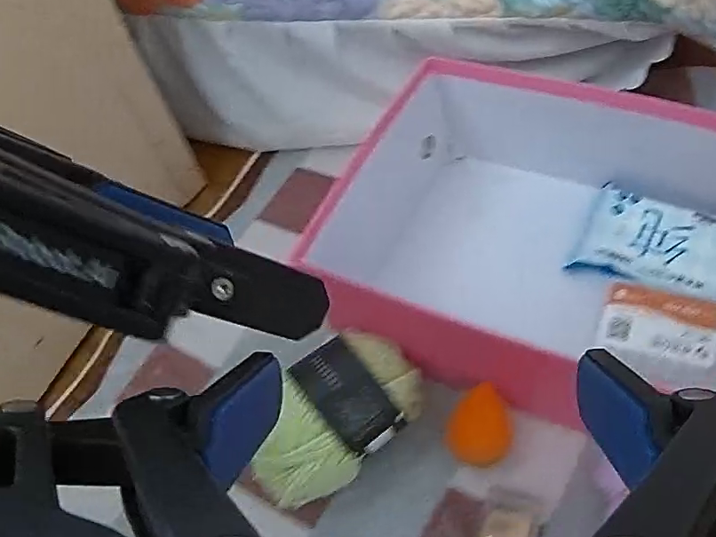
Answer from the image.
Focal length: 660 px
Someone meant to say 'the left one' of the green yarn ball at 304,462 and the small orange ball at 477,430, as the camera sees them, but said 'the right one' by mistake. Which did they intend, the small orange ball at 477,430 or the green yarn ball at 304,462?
The green yarn ball.

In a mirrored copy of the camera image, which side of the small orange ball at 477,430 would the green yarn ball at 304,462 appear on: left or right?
Right.

